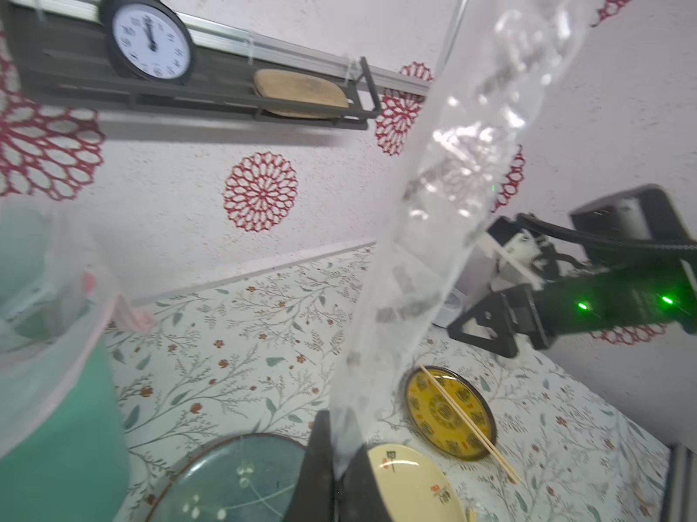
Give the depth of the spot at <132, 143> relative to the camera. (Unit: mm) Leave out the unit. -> 429
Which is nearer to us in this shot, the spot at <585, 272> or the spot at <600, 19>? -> spot at <585, 272>
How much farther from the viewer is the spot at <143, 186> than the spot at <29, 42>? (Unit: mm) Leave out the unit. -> 188
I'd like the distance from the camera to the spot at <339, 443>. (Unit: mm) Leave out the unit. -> 72
